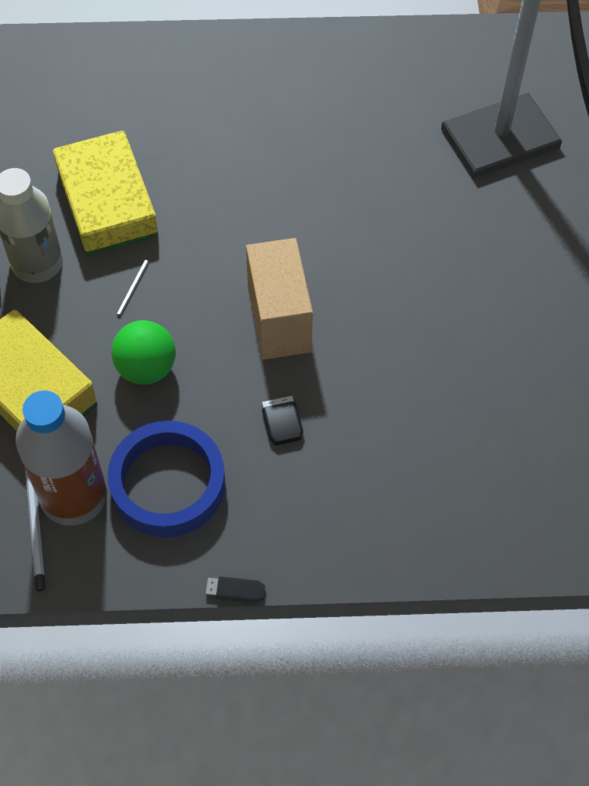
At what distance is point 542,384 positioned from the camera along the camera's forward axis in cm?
113.2

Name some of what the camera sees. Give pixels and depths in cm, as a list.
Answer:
- plug (282,421): 110.1 cm
- sponge (106,193): 119.1 cm

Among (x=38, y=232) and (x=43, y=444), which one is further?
(x=38, y=232)

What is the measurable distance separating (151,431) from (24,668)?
0.876 metres

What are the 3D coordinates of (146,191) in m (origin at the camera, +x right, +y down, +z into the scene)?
(-0.141, -0.191, 1.193)

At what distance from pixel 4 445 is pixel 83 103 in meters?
0.395

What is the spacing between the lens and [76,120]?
1280mm

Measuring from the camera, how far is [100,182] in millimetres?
1197

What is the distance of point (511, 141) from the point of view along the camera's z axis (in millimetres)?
1250

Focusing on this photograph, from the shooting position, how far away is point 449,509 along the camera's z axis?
1072 mm

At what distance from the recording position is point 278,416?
3.621 ft

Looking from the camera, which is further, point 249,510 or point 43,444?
point 249,510

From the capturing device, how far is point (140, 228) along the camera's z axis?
1188mm

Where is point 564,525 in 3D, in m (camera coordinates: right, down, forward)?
(0.229, 0.112, 1.066)

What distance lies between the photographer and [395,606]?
40.83 inches

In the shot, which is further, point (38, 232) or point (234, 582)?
point (38, 232)

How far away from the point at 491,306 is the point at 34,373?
16.69 inches

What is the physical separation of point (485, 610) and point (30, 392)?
42.9 cm
